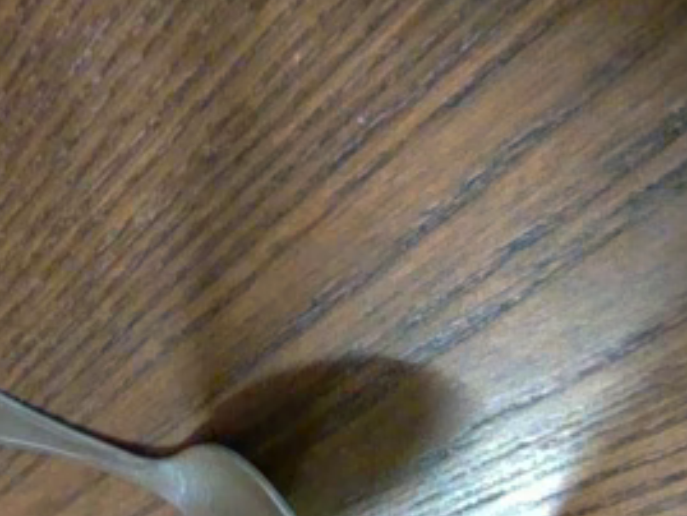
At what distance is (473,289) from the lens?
0.082 meters

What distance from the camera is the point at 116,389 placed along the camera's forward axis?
0.355ft

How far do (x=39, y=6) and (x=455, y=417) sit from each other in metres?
0.061

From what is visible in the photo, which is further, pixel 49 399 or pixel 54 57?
pixel 49 399

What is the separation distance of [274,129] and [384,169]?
0.012 m

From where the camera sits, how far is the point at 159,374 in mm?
104

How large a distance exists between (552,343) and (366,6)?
0.036 metres

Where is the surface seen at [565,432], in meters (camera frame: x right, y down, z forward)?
(0.023, 0.018, 0.084)

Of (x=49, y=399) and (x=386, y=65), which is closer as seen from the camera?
(x=386, y=65)

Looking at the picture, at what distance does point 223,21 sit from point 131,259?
0.103 feet

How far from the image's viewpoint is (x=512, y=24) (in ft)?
0.229

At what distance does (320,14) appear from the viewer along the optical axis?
0.076 meters

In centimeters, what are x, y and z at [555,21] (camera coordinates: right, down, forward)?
(1.7, -1.9, 6.8)

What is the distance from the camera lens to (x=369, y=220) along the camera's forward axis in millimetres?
83

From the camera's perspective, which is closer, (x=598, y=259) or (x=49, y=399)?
(x=598, y=259)

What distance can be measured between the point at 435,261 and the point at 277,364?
0.081ft

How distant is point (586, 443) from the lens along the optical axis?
8.4 cm

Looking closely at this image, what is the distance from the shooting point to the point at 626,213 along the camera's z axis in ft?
0.238

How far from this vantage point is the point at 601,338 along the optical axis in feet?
0.257

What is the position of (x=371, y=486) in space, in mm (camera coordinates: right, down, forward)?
(3, 28, 98)

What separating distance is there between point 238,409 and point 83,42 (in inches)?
1.78
